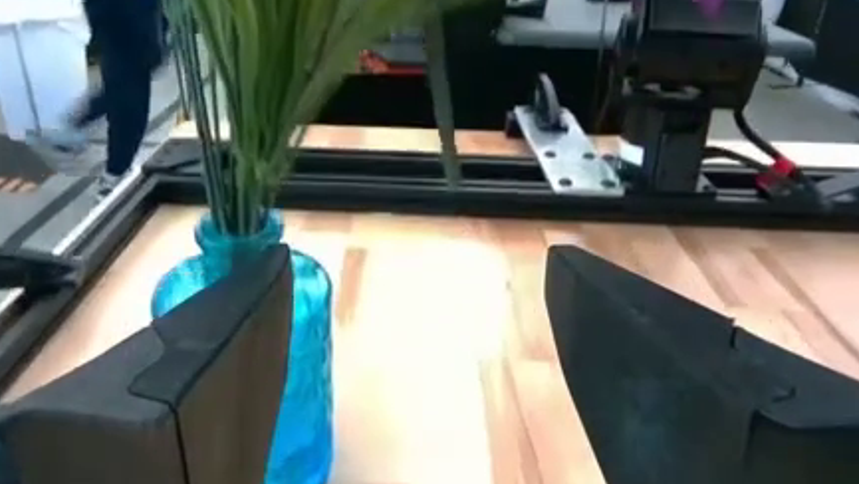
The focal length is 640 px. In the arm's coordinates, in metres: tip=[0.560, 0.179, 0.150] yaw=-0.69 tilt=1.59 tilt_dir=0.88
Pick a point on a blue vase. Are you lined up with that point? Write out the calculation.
Blue vase: pixel (308, 371)
Spot straight below the gripper: below the image
Offset right in the image ≈ -0.030 m
Offset up in the image ≈ 0.085 m
Image right, in the arm's axes = (cos(yaw), sin(yaw)) = (cos(-0.69), sin(-0.69)) = (0.771, -0.637)
Image up, in the arm's axes = (-sin(yaw), cos(yaw)) = (0.637, 0.771)
Move = offset right · image right + offset up · image up = -0.030 · (0.771, -0.637) + 0.085 · (0.637, 0.771) = (0.031, 0.085) m
Target = tip + move = (0.560, 0.179) + (0.031, 0.085) = (0.591, 0.264) m
Length of the move = √(0.031² + 0.085²) = 0.090 m
Lined up (within 0.02 m)? 0.090 ≥ 0.02, so no
